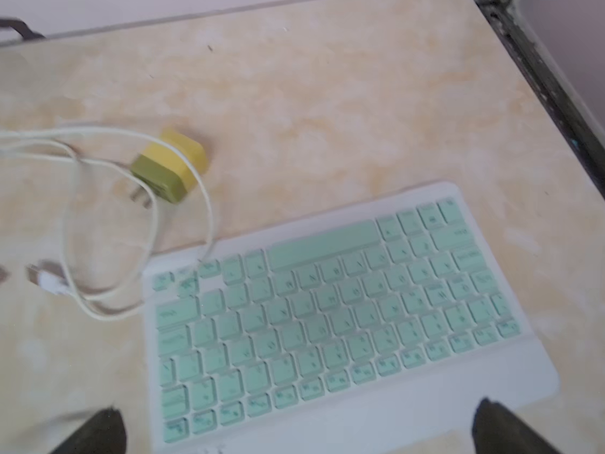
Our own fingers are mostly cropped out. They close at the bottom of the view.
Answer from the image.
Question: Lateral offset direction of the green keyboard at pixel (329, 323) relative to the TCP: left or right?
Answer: With respect to the fingers, the green keyboard at pixel (329, 323) is located on the right.

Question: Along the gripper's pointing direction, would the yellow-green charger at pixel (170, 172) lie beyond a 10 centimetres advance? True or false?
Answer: True

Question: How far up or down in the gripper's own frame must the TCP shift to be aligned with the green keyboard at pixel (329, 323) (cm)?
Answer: The up/down move of the end effector in its own frame that lines it up with the green keyboard at pixel (329, 323) is 8.3 centimetres down.

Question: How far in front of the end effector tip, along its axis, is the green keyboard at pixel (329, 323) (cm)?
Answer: The approach depth from the fingertips to the green keyboard at pixel (329, 323) is about 13.1 centimetres.

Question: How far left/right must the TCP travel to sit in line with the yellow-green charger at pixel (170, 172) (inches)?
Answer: The horizontal offset in the image from the tool tip to the yellow-green charger at pixel (170, 172) is 3.9 inches left.

